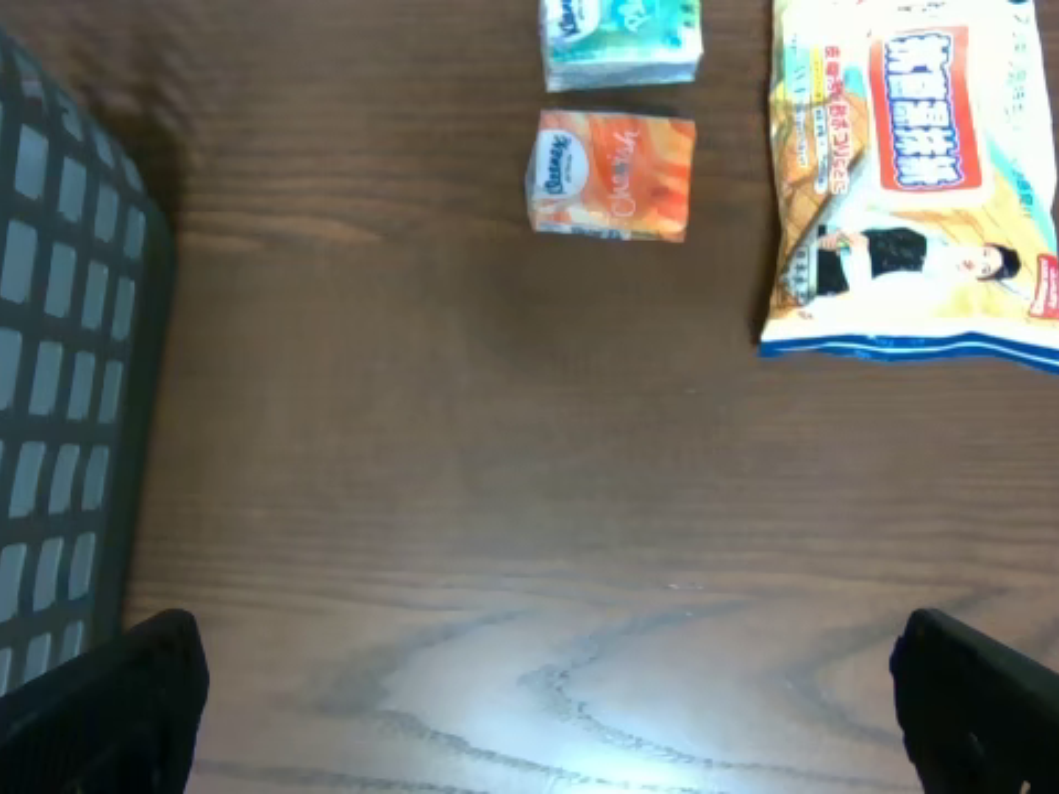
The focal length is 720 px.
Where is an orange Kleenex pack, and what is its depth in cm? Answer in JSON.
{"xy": [612, 157], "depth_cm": 32.6}
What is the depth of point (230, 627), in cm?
33.6
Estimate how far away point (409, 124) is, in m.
0.360
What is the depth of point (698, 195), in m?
0.349
